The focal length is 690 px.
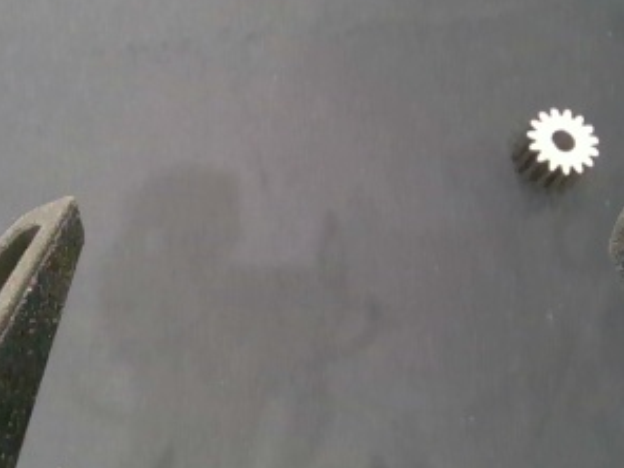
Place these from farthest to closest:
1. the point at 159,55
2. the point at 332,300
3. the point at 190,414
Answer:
the point at 159,55
the point at 332,300
the point at 190,414

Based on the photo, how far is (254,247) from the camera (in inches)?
14.95

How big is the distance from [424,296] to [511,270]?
5.3 cm

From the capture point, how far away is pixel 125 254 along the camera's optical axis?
37.0cm

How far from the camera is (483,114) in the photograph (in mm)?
426

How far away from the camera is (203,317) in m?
0.363

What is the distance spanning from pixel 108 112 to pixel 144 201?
0.061 m

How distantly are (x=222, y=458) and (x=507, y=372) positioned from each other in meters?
0.157

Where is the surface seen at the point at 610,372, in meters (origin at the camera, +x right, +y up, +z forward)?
(0.162, -0.075, 0.375)

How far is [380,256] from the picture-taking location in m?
0.385

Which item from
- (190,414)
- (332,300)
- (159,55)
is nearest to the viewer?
(190,414)

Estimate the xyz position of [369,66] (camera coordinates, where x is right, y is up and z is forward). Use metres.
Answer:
(0.036, 0.105, 0.430)

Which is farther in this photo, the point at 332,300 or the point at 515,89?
the point at 515,89

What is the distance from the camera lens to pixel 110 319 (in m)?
0.357

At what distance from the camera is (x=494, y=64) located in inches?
17.33

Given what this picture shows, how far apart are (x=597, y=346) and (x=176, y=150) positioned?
26.1cm

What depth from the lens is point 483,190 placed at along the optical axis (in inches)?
16.00

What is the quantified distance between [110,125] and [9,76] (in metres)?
0.069

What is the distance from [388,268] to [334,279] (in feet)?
0.104

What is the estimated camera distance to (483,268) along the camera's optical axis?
0.389 meters

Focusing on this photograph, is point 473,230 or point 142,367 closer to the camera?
point 142,367

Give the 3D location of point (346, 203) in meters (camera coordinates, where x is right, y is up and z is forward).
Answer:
(0.020, 0.017, 0.395)

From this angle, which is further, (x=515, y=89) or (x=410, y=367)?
(x=515, y=89)
